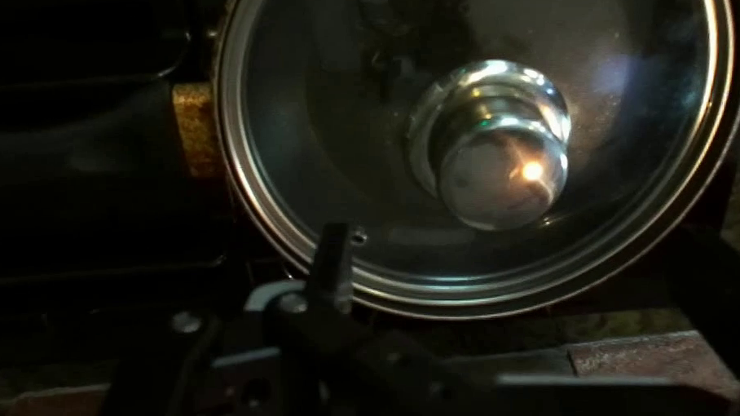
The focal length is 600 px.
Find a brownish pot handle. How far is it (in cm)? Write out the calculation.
Pixel: (194, 130)
Opposite edges: (189, 83), (204, 178)
Span in the image = sqrt((204 - 189)^2 + (178 - 83)^2) = 96 px
Real span ≈ 3.8 cm
Depth = focal length * real span / span in the image = 600 * 3.8 / 96 = 23.8 cm
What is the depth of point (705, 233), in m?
0.147
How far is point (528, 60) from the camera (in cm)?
23.1
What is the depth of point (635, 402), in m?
0.092
